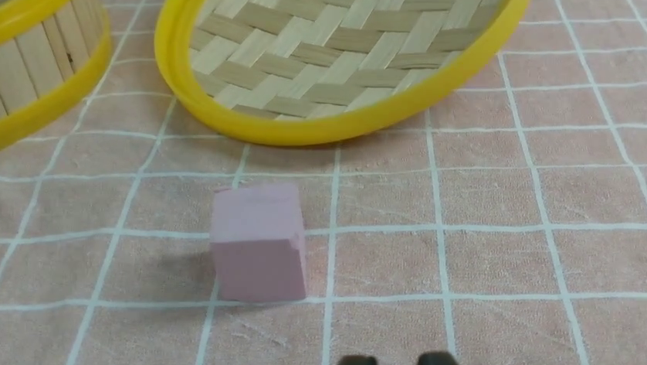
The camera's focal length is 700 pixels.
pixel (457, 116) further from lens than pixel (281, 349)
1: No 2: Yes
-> 2
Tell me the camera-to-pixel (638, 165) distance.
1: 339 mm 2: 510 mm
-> 1
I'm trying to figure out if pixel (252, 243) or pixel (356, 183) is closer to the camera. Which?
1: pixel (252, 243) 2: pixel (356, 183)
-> 1
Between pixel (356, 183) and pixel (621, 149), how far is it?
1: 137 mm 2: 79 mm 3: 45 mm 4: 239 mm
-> 1
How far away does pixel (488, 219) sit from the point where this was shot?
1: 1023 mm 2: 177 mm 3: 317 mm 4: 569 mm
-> 3
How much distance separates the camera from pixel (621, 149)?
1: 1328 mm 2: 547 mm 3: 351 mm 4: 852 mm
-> 3
